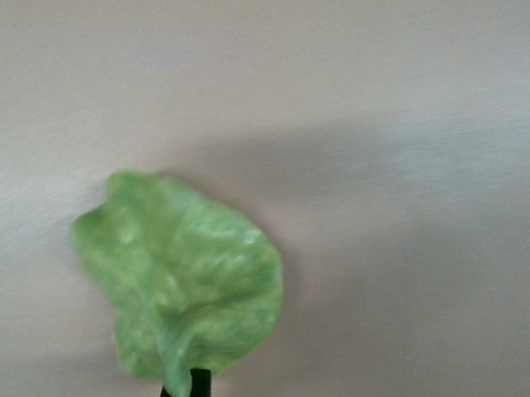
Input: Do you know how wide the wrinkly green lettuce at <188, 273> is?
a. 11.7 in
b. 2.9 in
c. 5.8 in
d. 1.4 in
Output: b. 2.9 in
